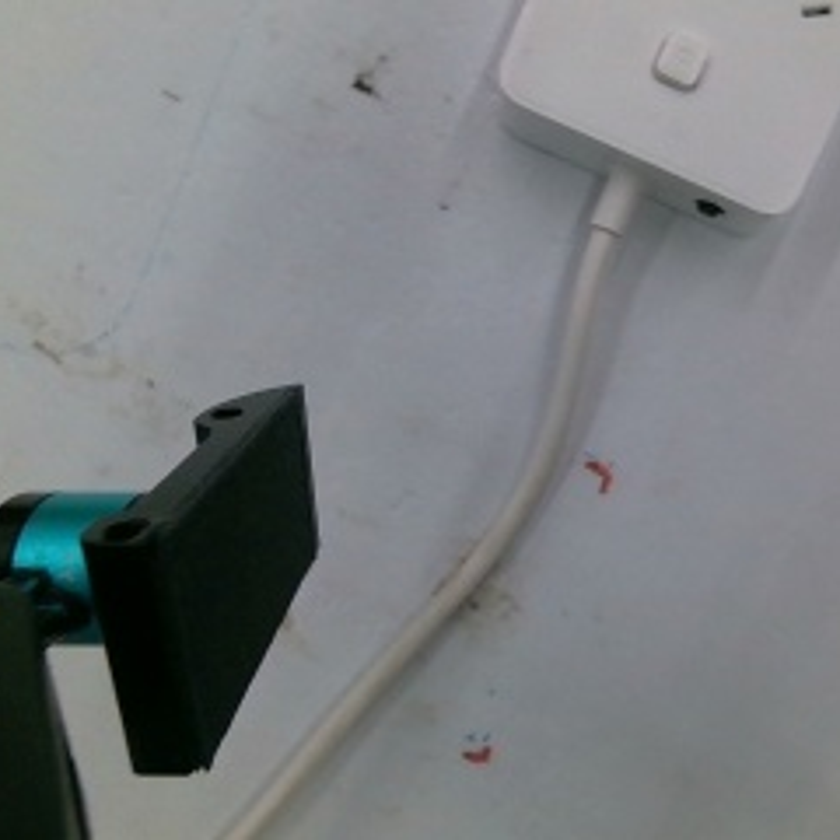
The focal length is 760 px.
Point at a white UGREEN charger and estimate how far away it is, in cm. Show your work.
Position in the image: (691, 89)
Edge pixels: (509, 115), (834, 115)
Apparent size = 834 - 509 = 325 px
Real size ≈ 8.6 cm
Distance = focal length * real size / apparent size = 760 * 8.6 / 325 = 20.1 cm
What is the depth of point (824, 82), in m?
0.198
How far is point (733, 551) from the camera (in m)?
0.236
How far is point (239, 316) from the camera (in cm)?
23.2
